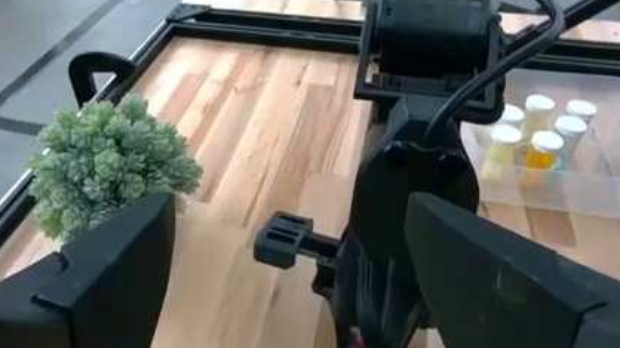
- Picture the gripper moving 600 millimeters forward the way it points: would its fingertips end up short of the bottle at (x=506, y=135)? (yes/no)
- No.
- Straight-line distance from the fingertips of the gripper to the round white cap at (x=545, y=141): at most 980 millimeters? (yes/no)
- Yes.
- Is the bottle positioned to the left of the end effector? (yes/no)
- No.
